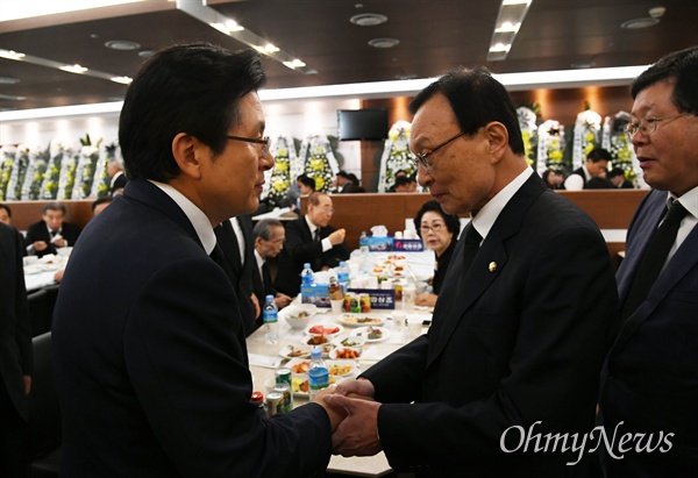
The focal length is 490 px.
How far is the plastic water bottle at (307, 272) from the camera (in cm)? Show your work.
Edge pixels: (306, 262), (308, 285)
Actual size ≈ 16.7 cm
Apparent size = sqrt((308 - 306)^2 + (285 - 262)^2) = 23 px
Depth = focal length * actual size / apparent size = 490 * 16.7 / 23 = 355.8 cm
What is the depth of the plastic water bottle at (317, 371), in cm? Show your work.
Edge pixels: (314, 346), (319, 391)
Actual size ≈ 18.0 cm
Apparent size = sqrt((319 - 314)^2 + (391 - 346)^2) = 45 px
Depth = focal length * actual size / apparent size = 490 * 18.0 / 45 = 196.0 cm
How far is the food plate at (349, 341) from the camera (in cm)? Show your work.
Edge pixels: (336, 341), (366, 339)
Actual size ≈ 15.5 cm
Apparent size = sqrt((366 - 336)^2 + (341 - 339)^2) = 30 px
Depth = focal length * actual size / apparent size = 490 * 15.5 / 30 = 253.2 cm
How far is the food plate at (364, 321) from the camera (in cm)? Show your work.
Edge pixels: (338, 320), (383, 321)
Actual size ≈ 27.2 cm
Apparent size = sqrt((383 - 338)^2 + (321 - 320)^2) = 45 px
Depth = focal length * actual size / apparent size = 490 * 27.2 / 45 = 296.2 cm
